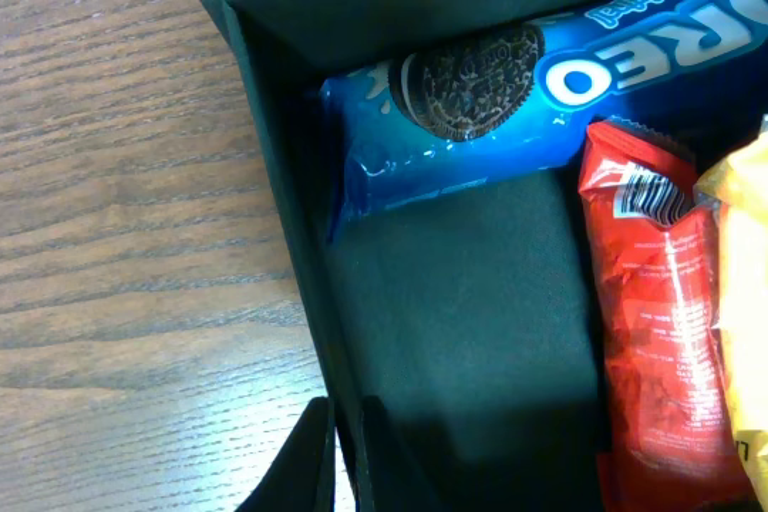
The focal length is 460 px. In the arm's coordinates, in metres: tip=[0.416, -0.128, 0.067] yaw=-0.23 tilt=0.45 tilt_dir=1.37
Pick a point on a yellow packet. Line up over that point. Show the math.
Yellow packet: pixel (751, 179)
Going straight down, the gripper lands at: (341, 352)
Error right in the image: about 0.079 m
Error up in the image: about 0.049 m
Image right, in the arm's axes = (cos(yaw), sin(yaw)) = (cos(-0.23), sin(-0.23)) = (0.974, -0.228)
Image up, in the arm's axes = (-sin(yaw), cos(yaw)) = (0.228, 0.974)
Move = error right * image right + error up * image up = 0.079 * (0.974, -0.228) + 0.049 * (0.228, 0.974) = (0.088, 0.030) m
Goal = tip + move = (0.416, -0.128) + (0.088, 0.030) = (0.504, -0.098) m
Distance to move = sqrt(0.088^2 + 0.030^2) = 0.093 m
Already lined up (within 0.02 m)? 0.093 >= 0.02, so no
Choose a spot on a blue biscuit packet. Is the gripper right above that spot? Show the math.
Blue biscuit packet: pixel (467, 114)
Going straight down, the gripper lands at: (341, 352)
Error right in the image: about 0.032 m
Error up in the image: about 0.072 m
Image right, in the arm's axes = (cos(yaw), sin(yaw)) = (cos(-0.23), sin(-0.23)) = (0.974, -0.228)
Image up, in the arm's axes = (-sin(yaw), cos(yaw)) = (0.228, 0.974)
Move = error right * image right + error up * image up = 0.032 * (0.974, -0.228) + 0.072 * (0.228, 0.974) = (0.048, 0.063) m
Goal = tip + move = (0.416, -0.128) + (0.048, 0.063) = (0.464, -0.065) m
Distance to move = sqrt(0.048^2 + 0.063^2) = 0.079 m
Lined up (within 0.02 m)? 0.079 >= 0.02, so no
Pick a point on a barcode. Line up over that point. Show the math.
Barcode: pixel (649, 198)
Going straight down, the gripper lands at: (341, 352)
Error right in the image: about 0.084 m
Error up in the image: about 0.050 m
Image right, in the arm's axes = (cos(yaw), sin(yaw)) = (cos(-0.23), sin(-0.23)) = (0.974, -0.228)
Image up, in the arm's axes = (-sin(yaw), cos(yaw)) = (0.228, 0.974)
Move = error right * image right + error up * image up = 0.084 * (0.974, -0.228) + 0.050 * (0.228, 0.974) = (0.093, 0.030) m
Goal = tip + move = (0.416, -0.128) + (0.093, 0.030) = (0.509, -0.098) m
Distance to move = sqrt(0.093^2 + 0.030^2) = 0.098 m
Already lined up (within 0.02 m)? 0.098 >= 0.02, so no
